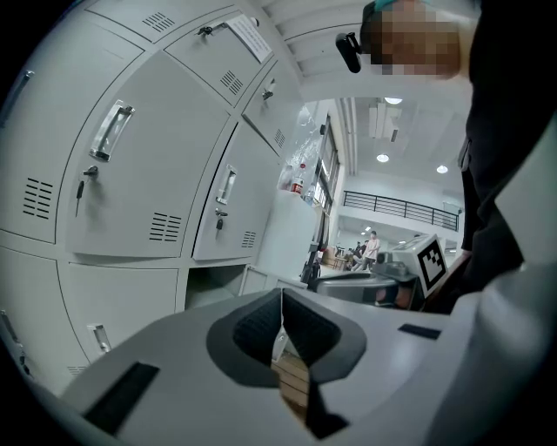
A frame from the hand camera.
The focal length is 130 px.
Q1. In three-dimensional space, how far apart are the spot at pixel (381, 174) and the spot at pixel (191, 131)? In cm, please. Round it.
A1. around 692 centimeters

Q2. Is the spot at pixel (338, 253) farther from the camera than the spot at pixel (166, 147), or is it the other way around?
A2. the spot at pixel (338, 253)

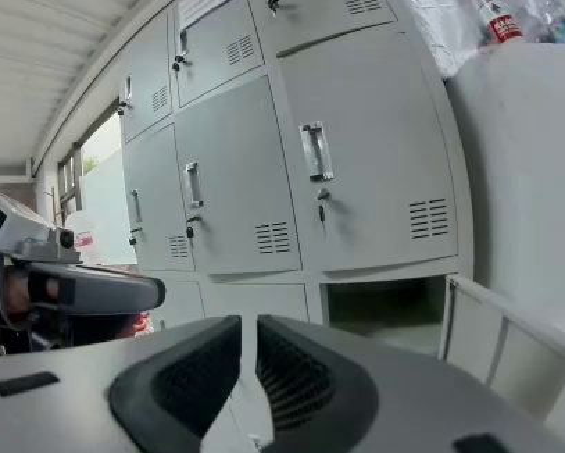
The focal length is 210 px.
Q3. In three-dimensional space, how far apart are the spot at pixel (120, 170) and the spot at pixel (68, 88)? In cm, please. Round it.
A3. around 142 centimeters

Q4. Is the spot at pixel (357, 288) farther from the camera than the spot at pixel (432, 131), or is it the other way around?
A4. the spot at pixel (357, 288)

